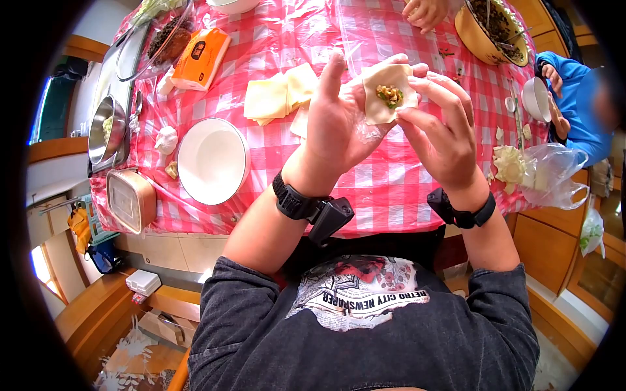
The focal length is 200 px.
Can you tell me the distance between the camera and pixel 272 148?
1.034 feet

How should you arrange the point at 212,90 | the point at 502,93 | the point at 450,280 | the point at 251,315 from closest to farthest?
the point at 251,315 → the point at 212,90 → the point at 502,93 → the point at 450,280

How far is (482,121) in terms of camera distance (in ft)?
1.067

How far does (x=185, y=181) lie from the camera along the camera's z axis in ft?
0.812

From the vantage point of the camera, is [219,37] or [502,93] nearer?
[219,37]

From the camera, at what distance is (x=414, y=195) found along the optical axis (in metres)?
0.345

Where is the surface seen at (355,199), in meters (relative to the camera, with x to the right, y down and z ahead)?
(0.039, 0.009, 0.340)

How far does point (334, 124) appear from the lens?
0.610 feet

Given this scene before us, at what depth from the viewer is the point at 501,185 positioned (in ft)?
1.178

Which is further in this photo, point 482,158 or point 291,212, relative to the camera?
point 482,158

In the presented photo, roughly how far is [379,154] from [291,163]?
161mm

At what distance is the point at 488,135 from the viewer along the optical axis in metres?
0.330

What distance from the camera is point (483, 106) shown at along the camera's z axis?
31.6 centimetres

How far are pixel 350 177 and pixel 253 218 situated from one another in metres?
0.168

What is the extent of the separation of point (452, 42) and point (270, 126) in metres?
0.427

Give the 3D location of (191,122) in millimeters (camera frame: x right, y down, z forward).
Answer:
(-266, -135, 288)

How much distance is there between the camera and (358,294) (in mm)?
281

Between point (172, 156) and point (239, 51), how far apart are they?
23.9 cm

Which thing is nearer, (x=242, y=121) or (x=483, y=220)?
(x=483, y=220)

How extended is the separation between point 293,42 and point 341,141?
0.235 m

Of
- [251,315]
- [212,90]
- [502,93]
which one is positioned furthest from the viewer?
[502,93]

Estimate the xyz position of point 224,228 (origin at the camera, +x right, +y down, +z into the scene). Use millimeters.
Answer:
(-205, 65, 333)

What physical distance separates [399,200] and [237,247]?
11.08 inches
